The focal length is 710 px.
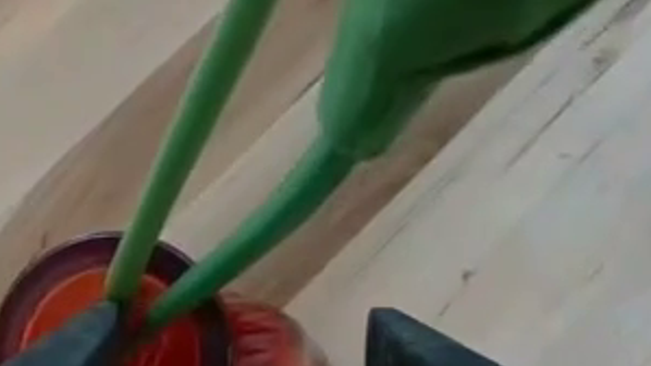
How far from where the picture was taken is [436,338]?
0.097 m

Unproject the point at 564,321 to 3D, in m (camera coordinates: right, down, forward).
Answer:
(0.064, 0.038, 0.207)

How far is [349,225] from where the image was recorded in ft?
0.712

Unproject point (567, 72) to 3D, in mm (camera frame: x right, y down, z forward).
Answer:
(72, -33, 234)

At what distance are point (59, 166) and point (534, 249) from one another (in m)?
0.149

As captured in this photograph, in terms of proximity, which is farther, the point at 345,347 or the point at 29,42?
the point at 29,42

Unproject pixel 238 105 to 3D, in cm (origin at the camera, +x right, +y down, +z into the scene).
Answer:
(-2.9, -2.5, 23.0)

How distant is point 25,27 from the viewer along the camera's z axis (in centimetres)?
24.3

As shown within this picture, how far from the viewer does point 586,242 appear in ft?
0.706

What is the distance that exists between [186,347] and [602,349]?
5.32 inches

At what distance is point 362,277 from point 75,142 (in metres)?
0.104

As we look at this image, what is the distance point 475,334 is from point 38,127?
0.504 ft

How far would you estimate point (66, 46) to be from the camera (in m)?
0.240

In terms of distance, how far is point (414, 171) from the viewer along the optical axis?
223 mm

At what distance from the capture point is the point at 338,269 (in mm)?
212

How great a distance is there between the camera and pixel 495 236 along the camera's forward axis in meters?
0.216

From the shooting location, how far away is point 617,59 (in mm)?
235

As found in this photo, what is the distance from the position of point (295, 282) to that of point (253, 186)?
3.3cm

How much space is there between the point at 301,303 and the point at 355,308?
1.6 cm
